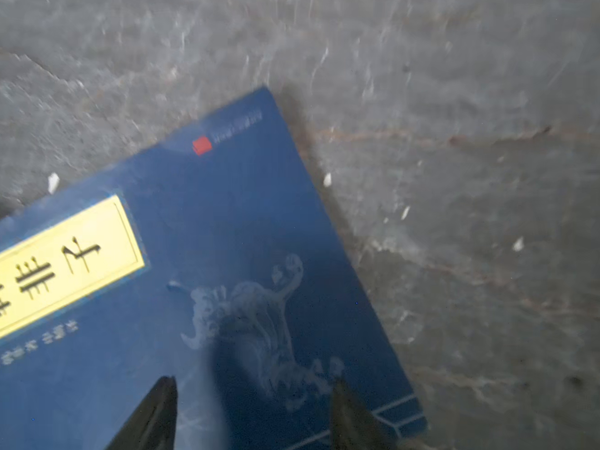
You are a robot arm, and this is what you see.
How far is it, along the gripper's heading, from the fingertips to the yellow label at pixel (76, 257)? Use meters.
About 0.045m, forward only.
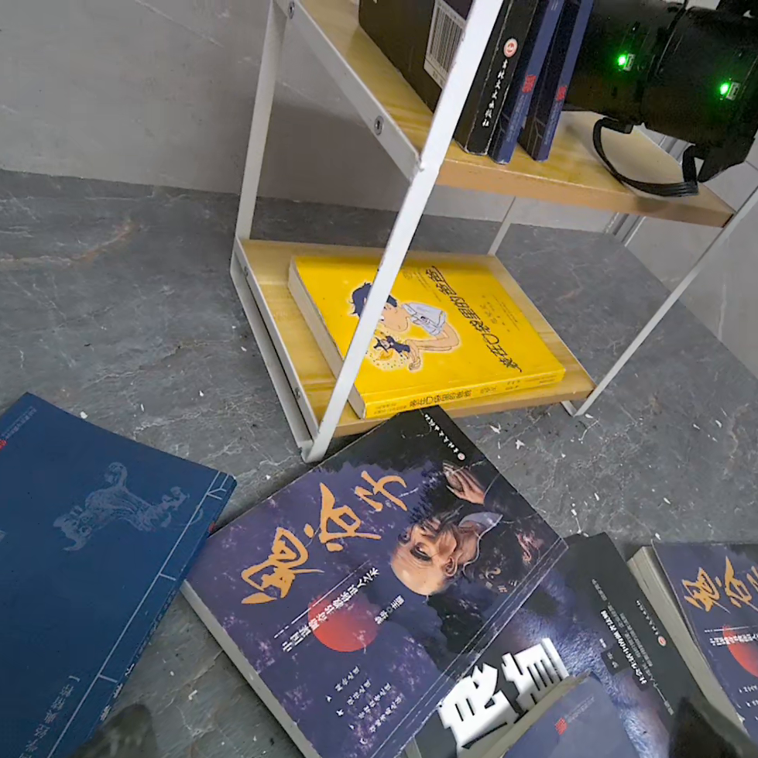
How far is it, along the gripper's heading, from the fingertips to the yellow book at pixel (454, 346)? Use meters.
About 0.352m, forward only.
